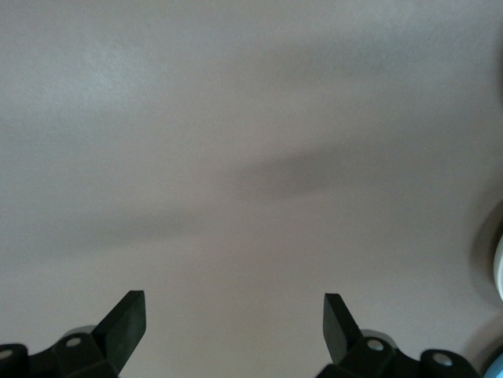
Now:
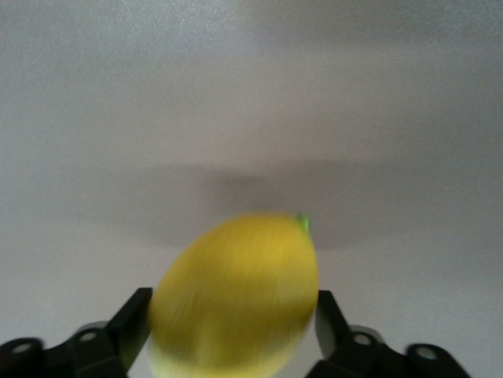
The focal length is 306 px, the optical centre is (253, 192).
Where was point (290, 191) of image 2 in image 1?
[177, 199]
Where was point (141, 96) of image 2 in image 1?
[65, 152]
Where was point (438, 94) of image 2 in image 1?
[244, 123]
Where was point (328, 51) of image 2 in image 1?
[174, 109]
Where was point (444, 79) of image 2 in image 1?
[244, 115]
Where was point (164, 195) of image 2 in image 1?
[91, 219]
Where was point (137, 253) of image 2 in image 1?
[78, 270]
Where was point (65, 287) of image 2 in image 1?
[20, 318]
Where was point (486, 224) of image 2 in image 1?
[308, 198]
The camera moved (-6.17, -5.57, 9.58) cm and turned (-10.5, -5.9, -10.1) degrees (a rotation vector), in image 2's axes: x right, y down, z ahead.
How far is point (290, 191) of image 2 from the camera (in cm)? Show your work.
Match in image 1: (177, 199)
Lens distortion: small
Corrected for the turn = (177, 199) rotated by (10.5, 5.9, 10.1) degrees = (214, 132)
Shift in x = 214 - 290 = -76 px
Pixels from centre = 214 - 253 = -39 px
Depth = (focal length · move right - pixels from centre · move ahead) / shift = (306 · (-6.17) - (-39) · 9.58) / (-76) = (-1888.02 - (-373.62)) / (-76) = -1514.4 / (-76) = 19.9 cm
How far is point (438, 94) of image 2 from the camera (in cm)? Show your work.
Match in image 1: (244, 123)
Lens distortion: small
Corrected for the turn = (244, 123) rotated by (10.5, 5.9, 10.1) degrees = (294, 63)
Shift in x = 294 - 438 = -144 px
Pixels from centre = 294 - 253 = 41 px
Depth = (focal length · move right - pixels from centre · move ahead) / shift = (306 · (-6.17) - 41 · 9.58) / (-144) = (-1888.02 - 392.78) / (-144) = -2280.8 / (-144) = 15.8 cm
